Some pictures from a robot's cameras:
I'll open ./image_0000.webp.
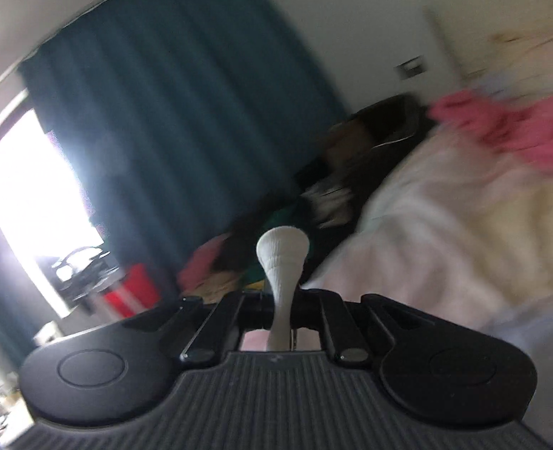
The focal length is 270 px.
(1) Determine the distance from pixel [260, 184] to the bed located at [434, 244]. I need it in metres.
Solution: 1.26 m
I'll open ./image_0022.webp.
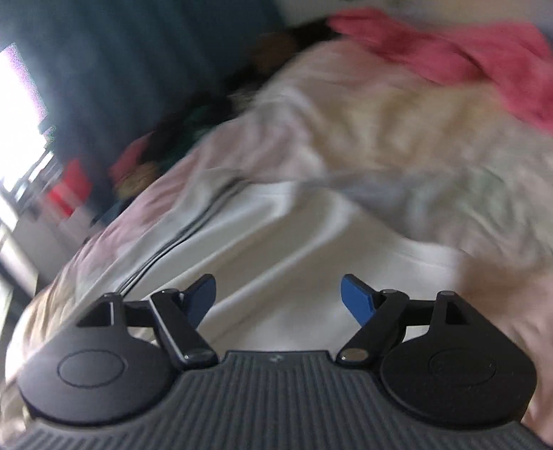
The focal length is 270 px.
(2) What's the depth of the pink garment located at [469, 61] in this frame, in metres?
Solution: 0.36 m
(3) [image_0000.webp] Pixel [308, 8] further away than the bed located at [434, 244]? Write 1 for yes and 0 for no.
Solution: 1
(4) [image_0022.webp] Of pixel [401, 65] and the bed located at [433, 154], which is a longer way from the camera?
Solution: pixel [401, 65]
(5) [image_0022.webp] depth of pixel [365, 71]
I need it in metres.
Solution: 0.54 m
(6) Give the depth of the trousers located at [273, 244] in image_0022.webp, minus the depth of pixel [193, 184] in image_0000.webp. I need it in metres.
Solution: -1.15 m
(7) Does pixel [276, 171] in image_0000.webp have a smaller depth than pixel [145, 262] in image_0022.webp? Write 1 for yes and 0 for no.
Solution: 0
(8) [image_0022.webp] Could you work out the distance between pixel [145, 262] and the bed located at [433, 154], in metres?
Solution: 0.48 m
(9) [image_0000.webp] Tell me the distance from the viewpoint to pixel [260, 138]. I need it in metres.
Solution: 1.54 m
